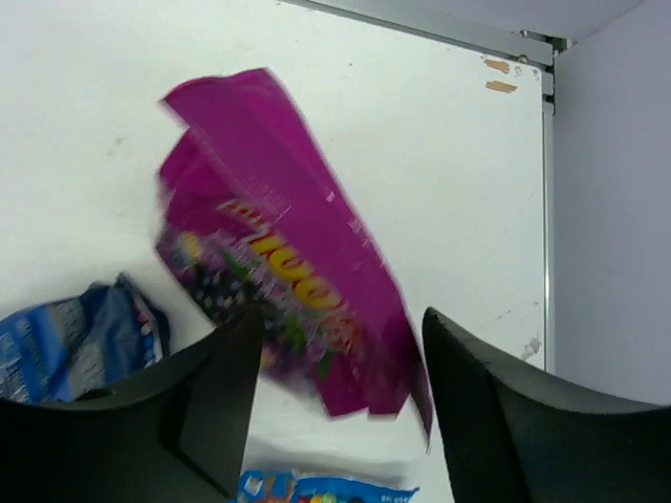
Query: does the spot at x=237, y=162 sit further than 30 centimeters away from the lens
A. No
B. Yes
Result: A. No
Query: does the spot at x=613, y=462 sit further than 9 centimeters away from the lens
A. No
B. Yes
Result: A. No
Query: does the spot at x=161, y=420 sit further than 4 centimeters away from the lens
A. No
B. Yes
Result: B. Yes
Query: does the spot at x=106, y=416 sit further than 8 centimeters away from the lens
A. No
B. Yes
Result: A. No
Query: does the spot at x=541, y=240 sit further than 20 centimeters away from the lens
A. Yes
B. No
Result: A. Yes
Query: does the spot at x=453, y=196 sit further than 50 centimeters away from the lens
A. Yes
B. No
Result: B. No
